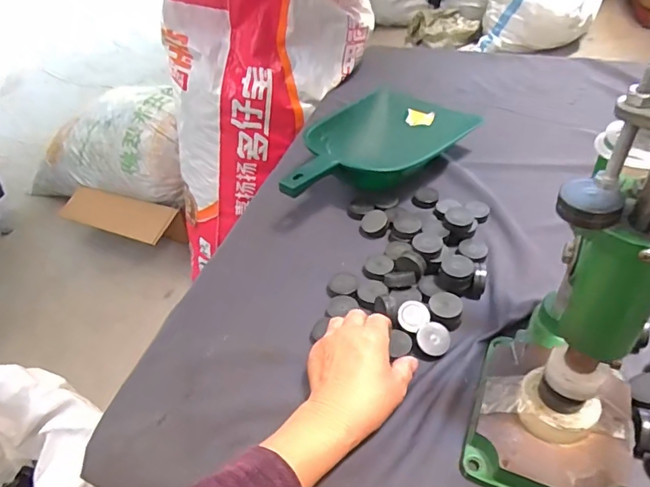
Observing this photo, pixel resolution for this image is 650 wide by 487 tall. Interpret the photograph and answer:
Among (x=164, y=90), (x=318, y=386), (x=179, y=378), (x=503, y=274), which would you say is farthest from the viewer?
(x=164, y=90)

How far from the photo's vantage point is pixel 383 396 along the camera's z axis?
394 mm

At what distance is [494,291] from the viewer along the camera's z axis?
0.533 metres

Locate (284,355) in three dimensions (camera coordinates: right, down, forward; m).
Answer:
(-0.040, 0.110, 0.481)

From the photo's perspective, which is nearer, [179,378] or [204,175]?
[179,378]

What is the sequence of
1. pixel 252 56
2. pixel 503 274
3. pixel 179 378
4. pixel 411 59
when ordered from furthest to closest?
pixel 411 59 → pixel 252 56 → pixel 503 274 → pixel 179 378

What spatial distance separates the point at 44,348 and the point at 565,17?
92.07 inches

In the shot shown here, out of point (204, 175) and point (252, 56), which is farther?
point (204, 175)

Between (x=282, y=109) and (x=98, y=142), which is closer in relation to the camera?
(x=282, y=109)

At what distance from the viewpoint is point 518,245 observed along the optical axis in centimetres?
60.3

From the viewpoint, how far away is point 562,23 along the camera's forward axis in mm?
2171

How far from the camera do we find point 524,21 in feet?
7.137

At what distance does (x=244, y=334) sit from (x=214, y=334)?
0.030 metres

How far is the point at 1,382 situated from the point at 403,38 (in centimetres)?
234.9

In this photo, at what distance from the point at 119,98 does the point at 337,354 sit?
1.263 meters

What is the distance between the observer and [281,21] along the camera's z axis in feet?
2.820

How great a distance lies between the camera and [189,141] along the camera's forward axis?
993 mm

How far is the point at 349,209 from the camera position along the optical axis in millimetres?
650

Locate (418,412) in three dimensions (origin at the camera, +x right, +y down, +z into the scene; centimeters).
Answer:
(8.2, 14.9, 43.4)

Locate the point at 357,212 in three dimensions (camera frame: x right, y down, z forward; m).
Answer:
(0.042, -0.040, 0.645)

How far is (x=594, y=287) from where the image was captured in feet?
1.000

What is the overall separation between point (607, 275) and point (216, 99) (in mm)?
790

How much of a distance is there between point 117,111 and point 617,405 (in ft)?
4.462
